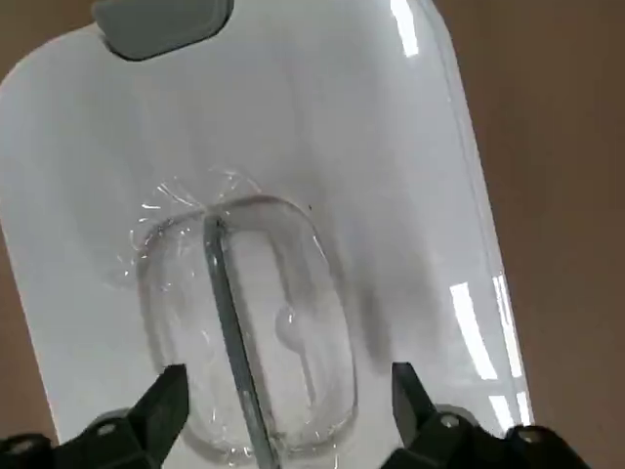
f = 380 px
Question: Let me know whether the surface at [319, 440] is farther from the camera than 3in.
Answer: Yes.

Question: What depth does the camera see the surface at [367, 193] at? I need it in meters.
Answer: 0.161

